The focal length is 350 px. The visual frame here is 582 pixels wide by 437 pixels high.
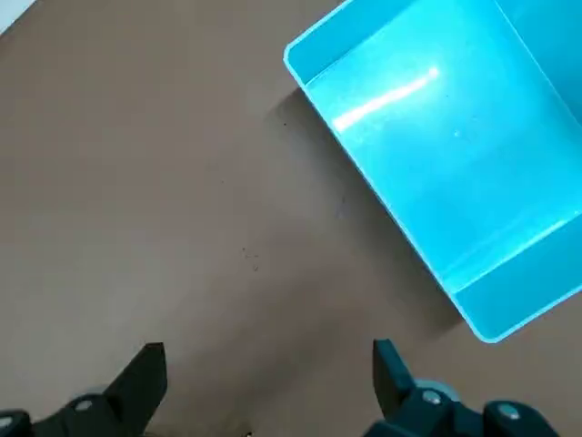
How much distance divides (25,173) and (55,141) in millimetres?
58

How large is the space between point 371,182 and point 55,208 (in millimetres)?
393

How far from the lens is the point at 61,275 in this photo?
451 millimetres

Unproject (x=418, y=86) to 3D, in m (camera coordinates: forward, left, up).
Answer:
(0.390, -0.141, 0.149)

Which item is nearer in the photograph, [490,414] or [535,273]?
[490,414]

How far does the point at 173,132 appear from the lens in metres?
0.420

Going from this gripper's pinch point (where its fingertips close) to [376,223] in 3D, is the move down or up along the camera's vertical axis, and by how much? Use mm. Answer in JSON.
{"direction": "up", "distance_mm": 51}

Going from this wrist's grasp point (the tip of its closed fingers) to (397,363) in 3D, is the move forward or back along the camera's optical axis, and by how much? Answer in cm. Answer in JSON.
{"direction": "back", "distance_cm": 3.9}

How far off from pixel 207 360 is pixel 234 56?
1.214 feet

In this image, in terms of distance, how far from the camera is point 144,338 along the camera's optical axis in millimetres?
449

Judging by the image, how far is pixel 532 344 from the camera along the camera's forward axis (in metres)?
0.407

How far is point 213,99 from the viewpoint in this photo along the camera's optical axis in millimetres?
412

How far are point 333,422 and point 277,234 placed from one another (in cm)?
24.7

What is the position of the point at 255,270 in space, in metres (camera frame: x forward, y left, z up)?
(0.428, 0.045, -0.062)

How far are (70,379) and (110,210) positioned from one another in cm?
23.5

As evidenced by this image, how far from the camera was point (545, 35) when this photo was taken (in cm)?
34.9

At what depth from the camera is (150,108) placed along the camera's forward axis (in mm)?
420

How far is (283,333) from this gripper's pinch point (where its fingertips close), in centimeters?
29.0

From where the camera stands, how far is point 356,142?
40.1 cm

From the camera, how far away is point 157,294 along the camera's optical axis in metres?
0.442

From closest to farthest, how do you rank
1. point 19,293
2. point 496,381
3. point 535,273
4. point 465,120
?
point 535,273
point 465,120
point 496,381
point 19,293

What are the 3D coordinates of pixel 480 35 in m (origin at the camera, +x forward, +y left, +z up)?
(0.379, -0.205, 0.201)

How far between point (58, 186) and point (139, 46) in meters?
0.200

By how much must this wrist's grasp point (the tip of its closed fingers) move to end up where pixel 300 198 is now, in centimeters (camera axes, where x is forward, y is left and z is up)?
(25.9, -1.8, 8.1)

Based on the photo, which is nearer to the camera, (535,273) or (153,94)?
(535,273)

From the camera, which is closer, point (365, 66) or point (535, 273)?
point (535, 273)

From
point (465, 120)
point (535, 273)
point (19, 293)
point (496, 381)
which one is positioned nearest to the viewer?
point (535, 273)
